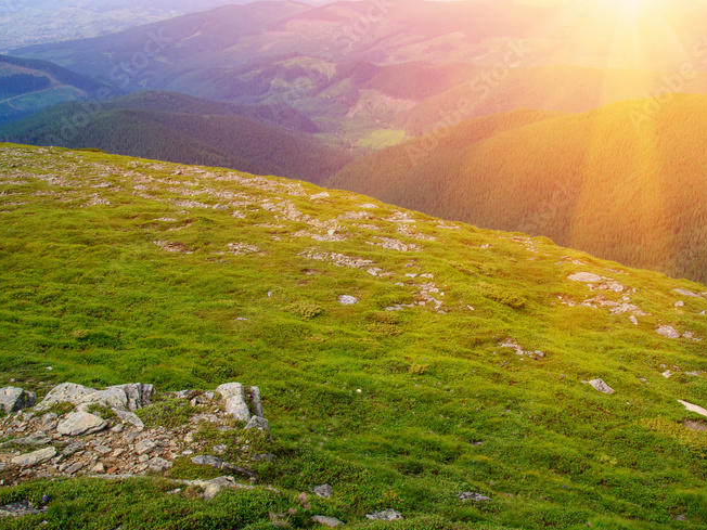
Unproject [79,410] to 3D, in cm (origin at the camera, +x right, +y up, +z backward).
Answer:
(-1044, -563, -1936)

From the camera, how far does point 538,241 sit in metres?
70.8

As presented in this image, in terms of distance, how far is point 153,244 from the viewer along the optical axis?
48072 millimetres

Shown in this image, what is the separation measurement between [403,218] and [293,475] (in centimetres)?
5429

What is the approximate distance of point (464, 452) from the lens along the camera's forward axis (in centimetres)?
2233

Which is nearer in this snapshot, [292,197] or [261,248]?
[261,248]

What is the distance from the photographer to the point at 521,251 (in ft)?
196

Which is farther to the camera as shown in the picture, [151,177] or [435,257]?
[151,177]

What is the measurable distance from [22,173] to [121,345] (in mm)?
58932

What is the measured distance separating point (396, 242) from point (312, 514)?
4209cm

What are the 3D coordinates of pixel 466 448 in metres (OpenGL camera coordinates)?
(5.54, -8.88, -22.63)

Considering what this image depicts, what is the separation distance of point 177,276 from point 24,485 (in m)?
25.7

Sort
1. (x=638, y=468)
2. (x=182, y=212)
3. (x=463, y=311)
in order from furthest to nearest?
(x=182, y=212) → (x=463, y=311) → (x=638, y=468)

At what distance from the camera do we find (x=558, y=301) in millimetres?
45198

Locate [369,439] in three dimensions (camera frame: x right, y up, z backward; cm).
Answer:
(81, -815, -2221)

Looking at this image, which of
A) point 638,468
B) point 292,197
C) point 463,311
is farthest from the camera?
point 292,197

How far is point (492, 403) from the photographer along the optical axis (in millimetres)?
26448

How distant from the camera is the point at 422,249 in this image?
179ft

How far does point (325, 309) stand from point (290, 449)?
1800cm

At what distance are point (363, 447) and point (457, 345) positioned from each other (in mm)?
13721

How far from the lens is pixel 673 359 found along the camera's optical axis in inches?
1344

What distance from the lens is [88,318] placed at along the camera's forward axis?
31490 mm

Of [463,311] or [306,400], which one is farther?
[463,311]
